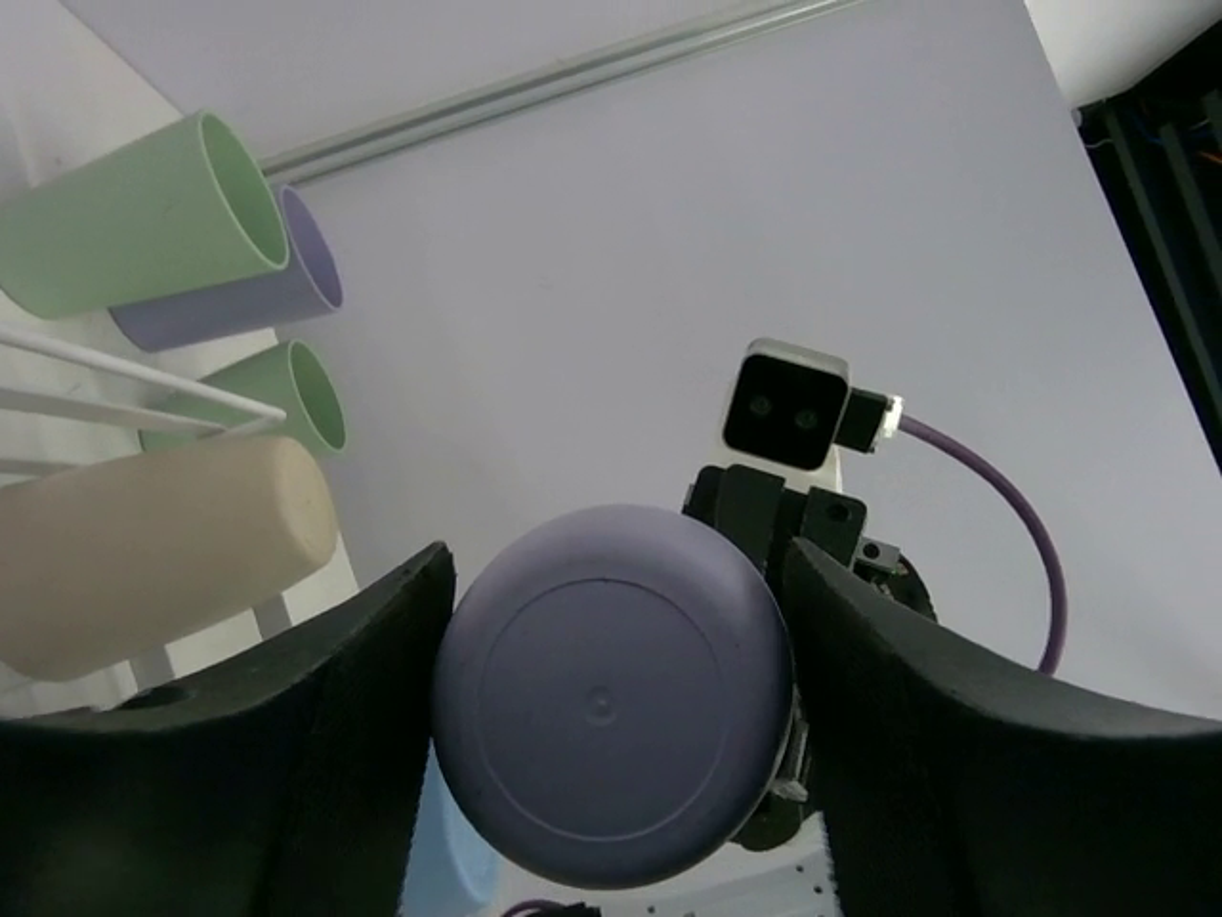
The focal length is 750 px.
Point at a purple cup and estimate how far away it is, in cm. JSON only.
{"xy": [302, 291], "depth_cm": 47.7}
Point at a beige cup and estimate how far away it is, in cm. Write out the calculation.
Position in the image: (134, 553)
Endpoints: (135, 455), (180, 636)
Span in the image = √((180 - 135)² + (636 - 455)²) = 187 px
Actual span ≈ 6.8 cm
Depth = focal length · actual span / span in the image = 750 · 6.8 / 187 = 27.3 cm
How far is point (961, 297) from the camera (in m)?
0.842
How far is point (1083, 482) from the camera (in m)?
0.830
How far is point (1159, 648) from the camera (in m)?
0.818
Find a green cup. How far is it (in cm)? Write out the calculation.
Position in the image: (172, 214)
Endpoints: (119, 150), (151, 297)
Span in the image = √((151 - 119)² + (297 - 150)²) = 150 px
Actual span ≈ 7.5 cm
Depth = focal length · actual span / span in the image = 750 · 7.5 / 150 = 37.5 cm
